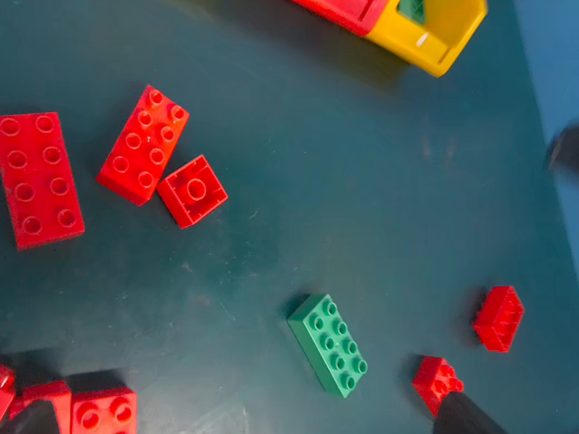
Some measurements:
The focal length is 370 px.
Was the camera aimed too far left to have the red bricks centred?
No
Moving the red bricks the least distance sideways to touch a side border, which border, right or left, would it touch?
Left
